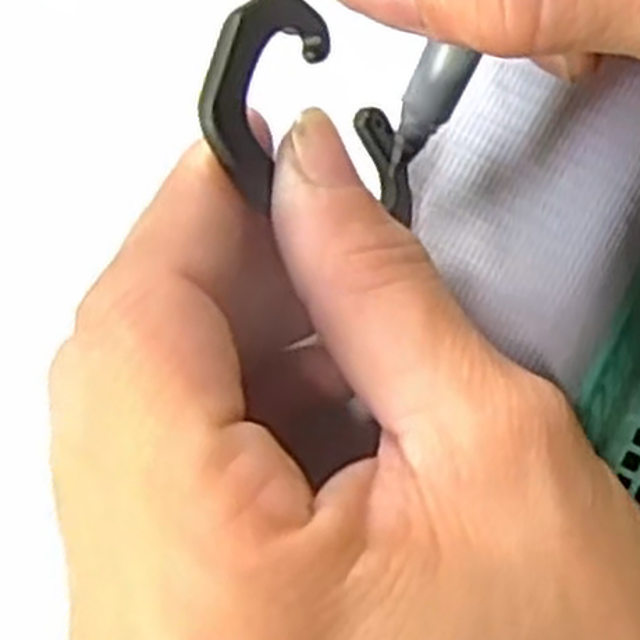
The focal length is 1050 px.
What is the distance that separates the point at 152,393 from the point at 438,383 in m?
0.036

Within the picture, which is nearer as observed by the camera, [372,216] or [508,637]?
[508,637]

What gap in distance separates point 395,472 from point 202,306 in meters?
0.032

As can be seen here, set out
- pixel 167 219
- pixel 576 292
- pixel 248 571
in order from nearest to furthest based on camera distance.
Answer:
1. pixel 248 571
2. pixel 167 219
3. pixel 576 292

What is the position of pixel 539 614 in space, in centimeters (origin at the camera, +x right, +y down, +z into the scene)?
(2.6, 3.4, 12.6)

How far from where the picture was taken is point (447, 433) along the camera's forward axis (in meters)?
0.134

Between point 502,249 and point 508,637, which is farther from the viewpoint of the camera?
point 502,249

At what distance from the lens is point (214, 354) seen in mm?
132

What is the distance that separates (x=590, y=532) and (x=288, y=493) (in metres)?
0.038

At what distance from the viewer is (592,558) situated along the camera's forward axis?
13.0 cm

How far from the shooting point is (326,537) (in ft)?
0.402

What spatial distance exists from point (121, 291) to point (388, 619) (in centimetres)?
5.0

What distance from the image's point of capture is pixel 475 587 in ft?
0.409

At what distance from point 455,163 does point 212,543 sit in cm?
9.4

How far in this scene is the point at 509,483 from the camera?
0.131 metres

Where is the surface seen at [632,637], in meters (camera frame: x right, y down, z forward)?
(0.038, 0.038, 0.128)

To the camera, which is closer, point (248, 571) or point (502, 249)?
point (248, 571)

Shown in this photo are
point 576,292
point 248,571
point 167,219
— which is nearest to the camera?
point 248,571

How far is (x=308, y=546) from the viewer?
121 mm

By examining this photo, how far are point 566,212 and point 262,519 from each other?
8.9cm

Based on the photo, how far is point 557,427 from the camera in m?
0.134

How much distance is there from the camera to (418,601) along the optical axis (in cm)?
12.2

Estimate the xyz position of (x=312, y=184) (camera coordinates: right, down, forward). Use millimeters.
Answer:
(-1, -19, 151)
